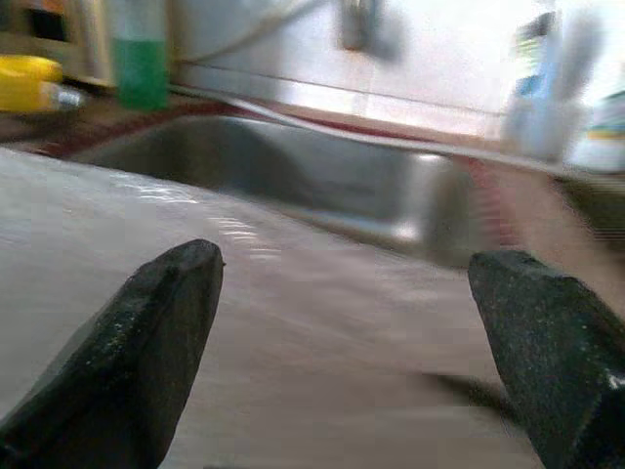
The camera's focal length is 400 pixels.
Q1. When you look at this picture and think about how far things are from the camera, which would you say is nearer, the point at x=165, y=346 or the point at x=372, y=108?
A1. The point at x=165, y=346

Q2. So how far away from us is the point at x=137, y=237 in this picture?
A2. Roughly 20.7cm

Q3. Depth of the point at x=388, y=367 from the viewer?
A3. Roughly 15.3cm

